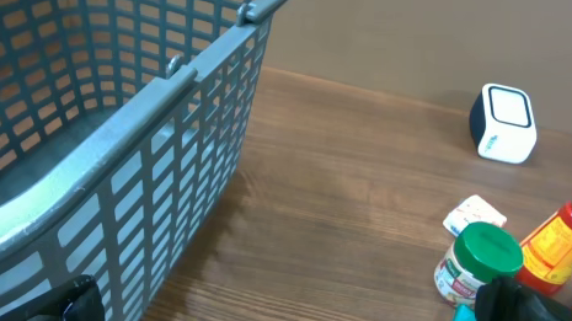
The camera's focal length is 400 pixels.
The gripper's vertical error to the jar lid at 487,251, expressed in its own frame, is 20.2 centimetres down.
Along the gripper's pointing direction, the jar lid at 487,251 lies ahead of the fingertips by 26.0 centimetres.
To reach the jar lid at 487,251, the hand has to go right.
